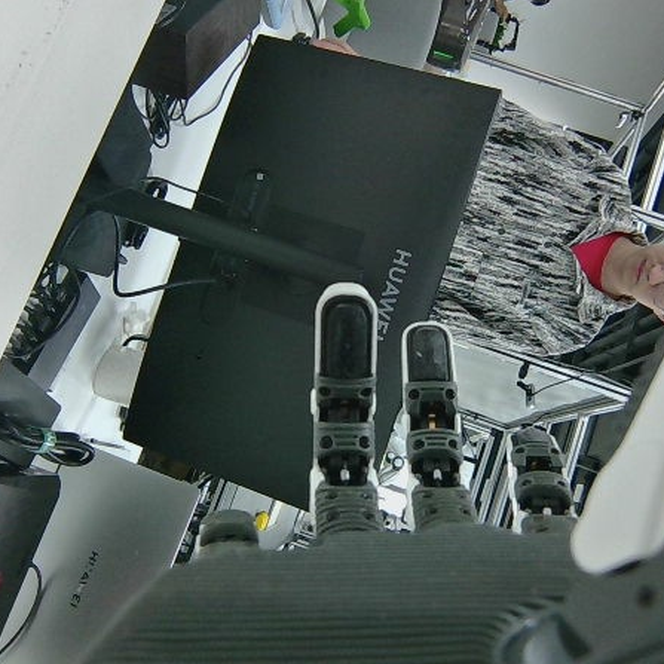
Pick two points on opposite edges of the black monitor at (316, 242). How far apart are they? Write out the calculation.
Physical size ≈ 51.8 cm
Edges: (237, 483), (375, 63)
Size in pixels = √((375 − 237)² + (483 − 63)²) = 442 px
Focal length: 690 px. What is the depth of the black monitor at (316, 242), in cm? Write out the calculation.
Depth = focal length × physical size / size in pixels = 690 × 51.8 / 442 = 80.9 cm
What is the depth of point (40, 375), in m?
0.78
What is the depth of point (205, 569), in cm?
11.3
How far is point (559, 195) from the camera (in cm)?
143.2
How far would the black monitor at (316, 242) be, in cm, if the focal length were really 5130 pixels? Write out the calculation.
Depth = focal length × physical size / size in pixels = 5130 × 51.8 / 442 = 601.2 cm
